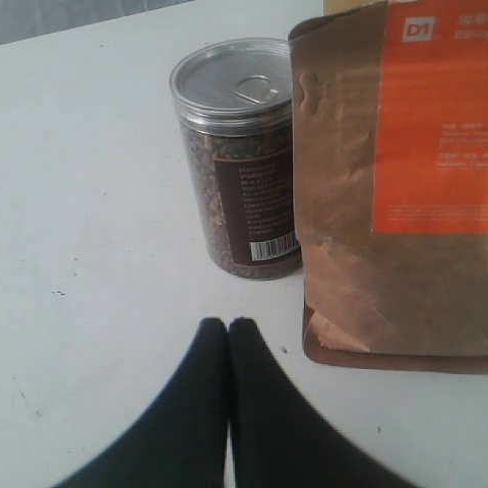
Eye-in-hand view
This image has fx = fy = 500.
If someone said the kraft pouch seen at <424, 202> is to the right of the silver-topped can seen at <237, 153> in this photo, would they be right?
Yes.

After a quarter turn counterclockwise, is the kraft pouch seen at <424, 202> below or above the silver-topped can seen at <237, 153>?
Above.

